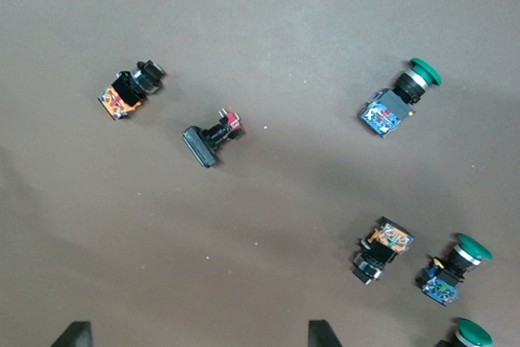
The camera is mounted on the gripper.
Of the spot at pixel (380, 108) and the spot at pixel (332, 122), the spot at pixel (380, 108) is higher.
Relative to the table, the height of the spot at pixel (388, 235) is 25 mm.
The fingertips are 301 mm off the table.
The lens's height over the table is 437 mm.
